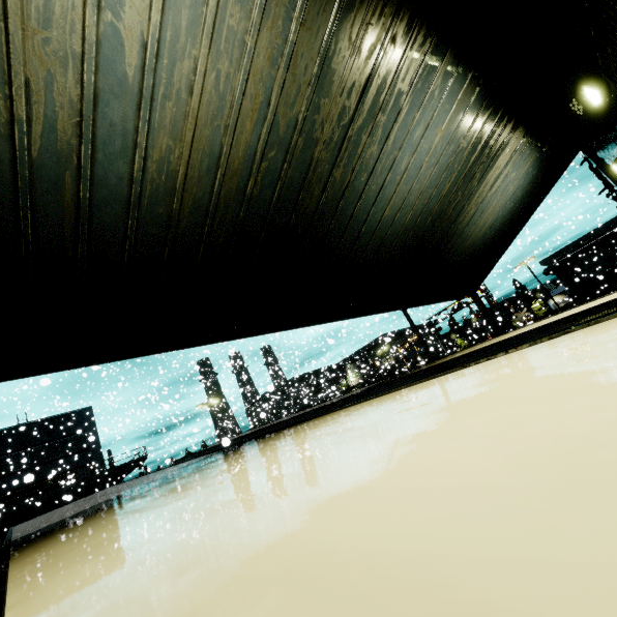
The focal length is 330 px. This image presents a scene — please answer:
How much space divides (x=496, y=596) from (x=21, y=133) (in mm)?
4013

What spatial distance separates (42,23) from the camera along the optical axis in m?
2.51

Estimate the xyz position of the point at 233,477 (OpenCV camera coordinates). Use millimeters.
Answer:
(-364, 816, 1574)

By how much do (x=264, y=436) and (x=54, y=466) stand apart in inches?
1482

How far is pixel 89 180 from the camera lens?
130 inches

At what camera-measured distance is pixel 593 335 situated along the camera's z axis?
1.55 m

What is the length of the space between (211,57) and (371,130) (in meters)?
2.76

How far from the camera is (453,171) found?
756 centimetres

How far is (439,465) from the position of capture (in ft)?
2.09

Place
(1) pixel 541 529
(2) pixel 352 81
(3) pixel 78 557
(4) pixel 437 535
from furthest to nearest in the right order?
(2) pixel 352 81, (3) pixel 78 557, (4) pixel 437 535, (1) pixel 541 529

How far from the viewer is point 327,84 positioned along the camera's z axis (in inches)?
170

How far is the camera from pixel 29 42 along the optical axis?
8.29ft

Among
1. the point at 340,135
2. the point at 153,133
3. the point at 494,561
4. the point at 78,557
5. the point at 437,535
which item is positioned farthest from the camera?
the point at 340,135

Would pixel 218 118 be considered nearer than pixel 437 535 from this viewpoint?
No

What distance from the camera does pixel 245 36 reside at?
343 cm

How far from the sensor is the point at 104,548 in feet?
3.63

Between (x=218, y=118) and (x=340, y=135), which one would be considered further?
(x=340, y=135)

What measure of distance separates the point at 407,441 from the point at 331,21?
4727mm

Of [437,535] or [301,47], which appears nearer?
[437,535]

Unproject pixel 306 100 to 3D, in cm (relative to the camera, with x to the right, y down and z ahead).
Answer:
(-3, -265, 428)

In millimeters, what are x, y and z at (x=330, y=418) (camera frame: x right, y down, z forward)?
(185, 941, 2816)

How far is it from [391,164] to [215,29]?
372cm

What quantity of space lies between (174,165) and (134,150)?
438 mm
